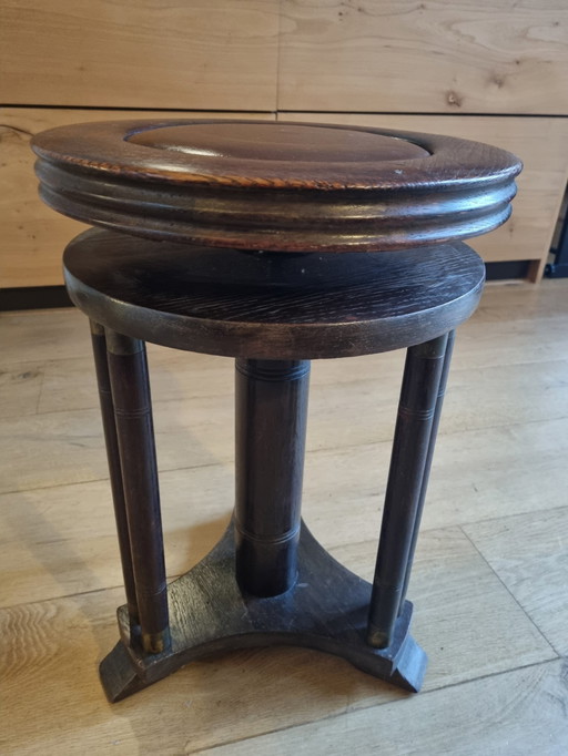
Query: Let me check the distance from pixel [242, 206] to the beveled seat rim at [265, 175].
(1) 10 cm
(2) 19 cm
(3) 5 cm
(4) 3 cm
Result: (4) 3 cm
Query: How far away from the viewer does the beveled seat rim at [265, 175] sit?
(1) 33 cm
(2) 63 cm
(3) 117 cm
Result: (2) 63 cm
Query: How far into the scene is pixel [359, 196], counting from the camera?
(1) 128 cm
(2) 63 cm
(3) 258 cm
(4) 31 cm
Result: (2) 63 cm
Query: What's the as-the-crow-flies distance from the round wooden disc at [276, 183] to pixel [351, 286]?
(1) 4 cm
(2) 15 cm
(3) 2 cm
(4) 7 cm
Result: (2) 15 cm
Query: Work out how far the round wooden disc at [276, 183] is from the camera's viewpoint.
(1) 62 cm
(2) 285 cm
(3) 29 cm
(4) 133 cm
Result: (1) 62 cm
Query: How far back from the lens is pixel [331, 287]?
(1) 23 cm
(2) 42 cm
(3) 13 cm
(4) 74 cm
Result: (4) 74 cm
